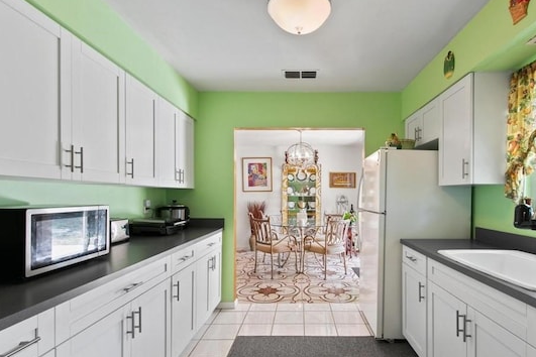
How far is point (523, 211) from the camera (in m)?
1.62
